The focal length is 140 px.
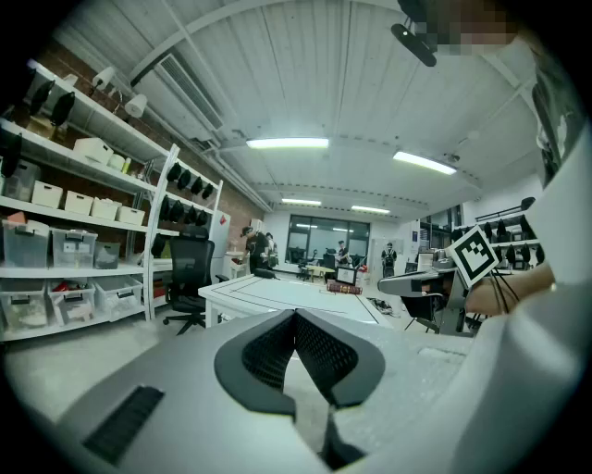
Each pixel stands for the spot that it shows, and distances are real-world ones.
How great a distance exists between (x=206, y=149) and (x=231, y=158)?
0.92 metres

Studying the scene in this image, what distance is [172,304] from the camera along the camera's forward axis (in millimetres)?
925

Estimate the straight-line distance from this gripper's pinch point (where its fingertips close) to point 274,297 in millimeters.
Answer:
575

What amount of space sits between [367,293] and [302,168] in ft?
12.42

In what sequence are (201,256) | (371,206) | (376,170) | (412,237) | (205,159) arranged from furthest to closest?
(412,237) > (371,206) > (376,170) > (205,159) > (201,256)

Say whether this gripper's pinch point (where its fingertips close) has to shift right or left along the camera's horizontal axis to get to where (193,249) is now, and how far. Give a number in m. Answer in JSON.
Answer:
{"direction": "left", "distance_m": 1.171}

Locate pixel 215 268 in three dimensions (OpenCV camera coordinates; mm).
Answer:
(-1470, 553, 2349)

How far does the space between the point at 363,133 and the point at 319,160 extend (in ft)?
3.59

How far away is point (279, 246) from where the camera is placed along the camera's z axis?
509.9cm

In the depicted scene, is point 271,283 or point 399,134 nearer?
point 271,283

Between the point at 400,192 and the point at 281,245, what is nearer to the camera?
the point at 400,192

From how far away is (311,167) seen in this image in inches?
117.28

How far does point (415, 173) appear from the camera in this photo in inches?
89.15

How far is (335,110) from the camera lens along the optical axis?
4.774ft

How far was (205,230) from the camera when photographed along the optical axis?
1.55 meters

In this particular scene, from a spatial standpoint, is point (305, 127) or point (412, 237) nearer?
point (305, 127)

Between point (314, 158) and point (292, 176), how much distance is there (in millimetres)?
977

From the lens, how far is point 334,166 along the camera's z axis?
9.171 ft

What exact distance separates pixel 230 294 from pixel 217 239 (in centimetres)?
208.8

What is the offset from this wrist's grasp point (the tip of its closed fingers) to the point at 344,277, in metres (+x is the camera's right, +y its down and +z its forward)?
(0.329, 0.213, 0.790)

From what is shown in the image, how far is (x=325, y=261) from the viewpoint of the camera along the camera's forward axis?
327.8 centimetres

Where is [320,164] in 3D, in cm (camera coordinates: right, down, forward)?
(56.2, -161.6, 282.3)

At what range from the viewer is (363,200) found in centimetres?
399.1

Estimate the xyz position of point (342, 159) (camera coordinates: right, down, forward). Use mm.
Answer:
(966, -1584, 2523)

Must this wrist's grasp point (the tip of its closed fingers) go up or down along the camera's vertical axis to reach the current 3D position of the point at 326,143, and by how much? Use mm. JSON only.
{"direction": "up", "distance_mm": 1378}

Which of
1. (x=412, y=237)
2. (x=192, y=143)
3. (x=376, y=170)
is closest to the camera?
(x=192, y=143)

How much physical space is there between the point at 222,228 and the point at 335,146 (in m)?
2.44
